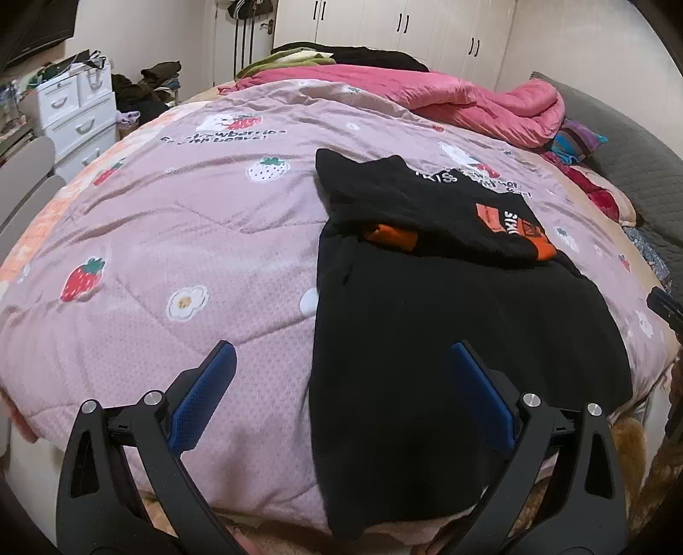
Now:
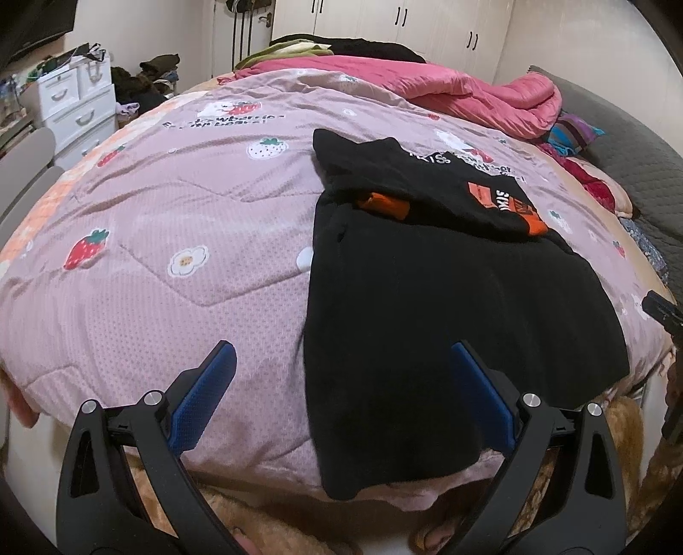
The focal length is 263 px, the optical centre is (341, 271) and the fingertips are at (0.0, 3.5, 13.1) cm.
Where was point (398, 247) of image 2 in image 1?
[406, 287]
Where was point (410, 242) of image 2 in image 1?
[418, 280]
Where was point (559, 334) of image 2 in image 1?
[565, 365]
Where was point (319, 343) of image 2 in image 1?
[326, 398]
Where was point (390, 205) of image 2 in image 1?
[397, 237]
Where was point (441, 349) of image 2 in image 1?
[446, 383]
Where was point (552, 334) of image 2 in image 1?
[558, 366]
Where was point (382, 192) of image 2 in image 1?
[389, 223]
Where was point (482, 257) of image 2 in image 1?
[491, 291]
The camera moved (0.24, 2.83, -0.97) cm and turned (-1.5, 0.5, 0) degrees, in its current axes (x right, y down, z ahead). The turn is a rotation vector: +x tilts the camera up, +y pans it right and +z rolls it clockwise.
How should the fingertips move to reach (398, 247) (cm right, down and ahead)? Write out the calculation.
In image 1: (406, 287)
Lens distortion: small
With the camera's turn undone = (406, 287) rotated by (1.5, -0.5, 0) degrees = (403, 280)
Disparity in y = 280 - 247 = 33 px
Pixels from centre = 280 - 271 = 9 px
Depth = (focal length · move down - pixels from centre · move ahead) / disparity = (263 · 2.83 - 9 · (-0.97)) / 33 = (744.29 - (-8.73)) / 33 = 753.02 / 33 = 22.8 cm
Right of the camera ≈ 5.1 cm
Down from the camera ≈ -2.1 cm
Offset = (right, down, depth) - fingertips = (5.1, -2.1, 22.8) - (0.0, 3.5, 13.1) = (5.1, -5.6, 9.7) cm
If I closed now, would that point be between the fingertips? no
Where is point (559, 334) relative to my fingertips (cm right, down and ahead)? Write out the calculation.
In image 1: (565, 365)
Lens distortion: too large to triangulate
Depth by eye ≈ 19.2 cm
Right of the camera ≈ 22.1 cm
Down from the camera ≈ 6.4 cm
Offset = (right, down, depth) - fingertips = (22.1, 6.4, 19.2) - (0.0, 3.5, 13.1) = (22.1, 2.9, 6.1) cm
If I closed now, would that point be between the fingertips? no
